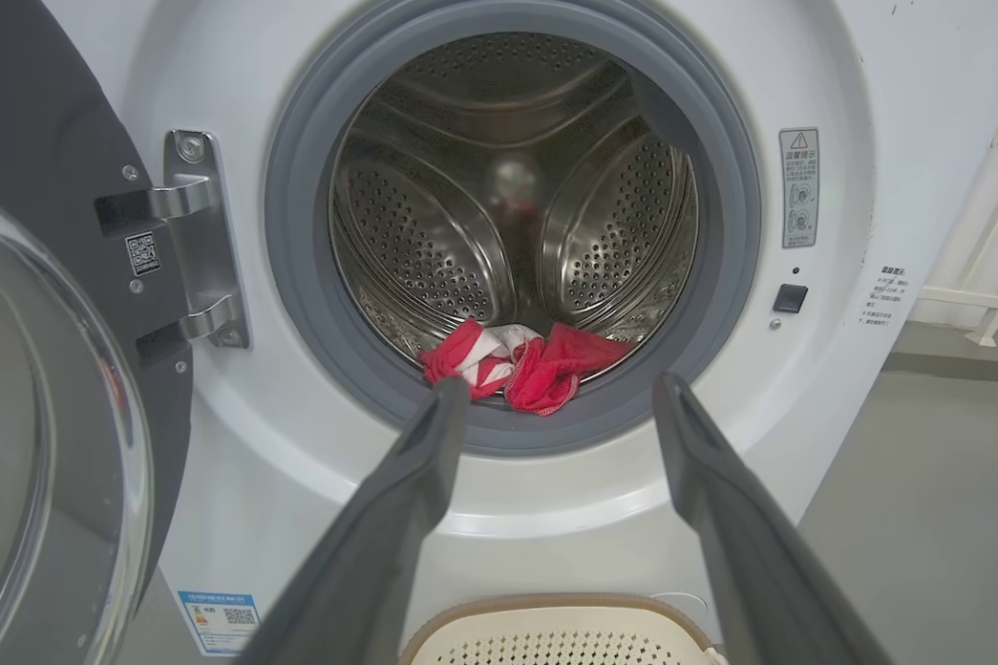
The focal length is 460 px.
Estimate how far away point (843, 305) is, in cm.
35.2
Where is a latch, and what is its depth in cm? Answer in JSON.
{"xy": [182, 206], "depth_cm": 25.7}
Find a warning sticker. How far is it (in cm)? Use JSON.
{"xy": [798, 139], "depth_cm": 30.5}
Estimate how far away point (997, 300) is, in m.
1.39
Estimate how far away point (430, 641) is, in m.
0.42
